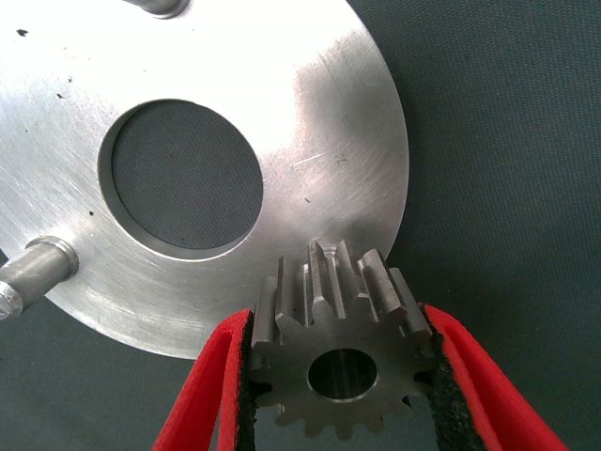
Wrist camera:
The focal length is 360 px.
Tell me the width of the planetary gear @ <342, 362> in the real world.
1.5in
